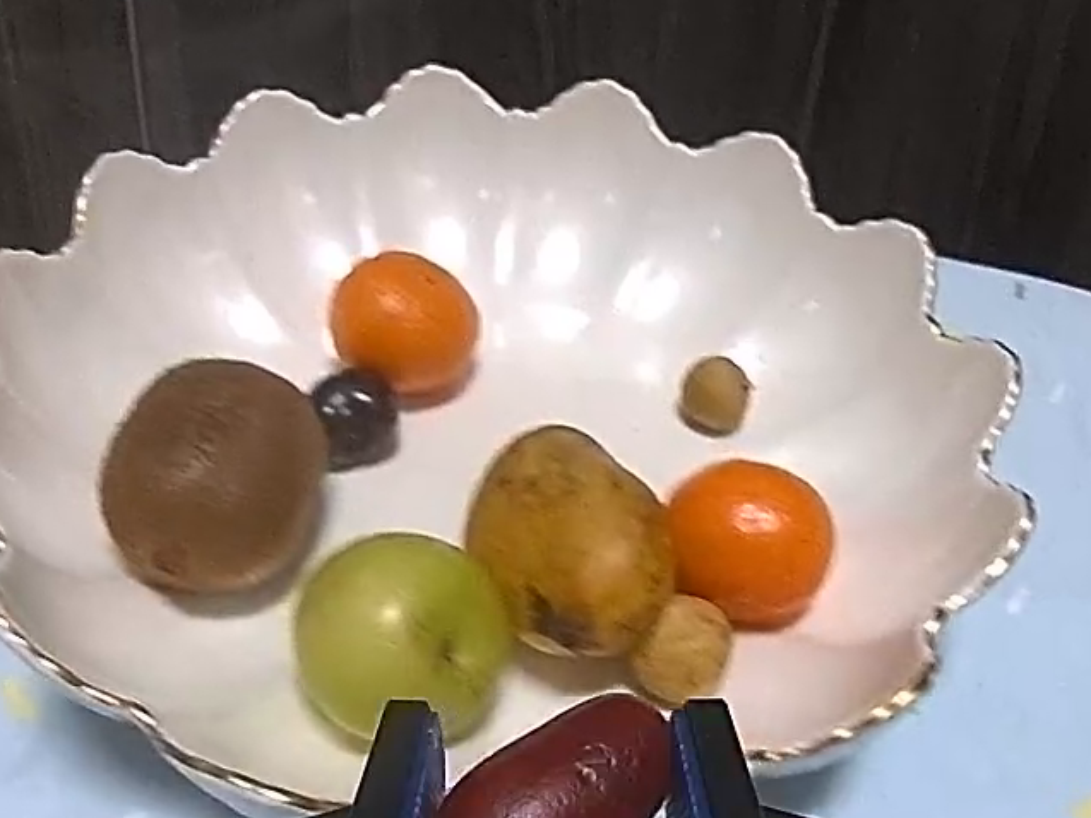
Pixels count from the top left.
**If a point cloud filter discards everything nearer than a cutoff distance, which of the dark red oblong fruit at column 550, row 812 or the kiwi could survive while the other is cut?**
the kiwi

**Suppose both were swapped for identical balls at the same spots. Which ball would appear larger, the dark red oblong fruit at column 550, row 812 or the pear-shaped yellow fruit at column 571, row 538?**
the dark red oblong fruit

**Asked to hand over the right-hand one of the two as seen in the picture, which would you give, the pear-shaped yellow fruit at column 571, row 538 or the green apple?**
the pear-shaped yellow fruit

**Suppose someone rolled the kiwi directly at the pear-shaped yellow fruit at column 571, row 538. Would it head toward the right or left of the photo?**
right

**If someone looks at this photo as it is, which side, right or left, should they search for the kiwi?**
left

